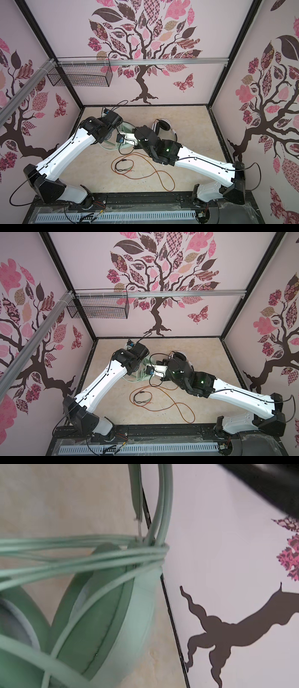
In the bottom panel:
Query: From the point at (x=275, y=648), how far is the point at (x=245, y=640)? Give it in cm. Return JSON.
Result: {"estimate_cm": 6.6}
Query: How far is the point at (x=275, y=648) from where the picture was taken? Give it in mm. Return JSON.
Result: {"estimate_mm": 586}
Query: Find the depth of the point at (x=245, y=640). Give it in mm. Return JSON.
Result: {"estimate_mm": 624}
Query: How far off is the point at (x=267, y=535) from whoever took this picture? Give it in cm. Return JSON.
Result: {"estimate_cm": 58.7}
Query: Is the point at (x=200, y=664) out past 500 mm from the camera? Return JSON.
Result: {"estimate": true}
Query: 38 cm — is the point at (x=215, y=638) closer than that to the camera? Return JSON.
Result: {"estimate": false}
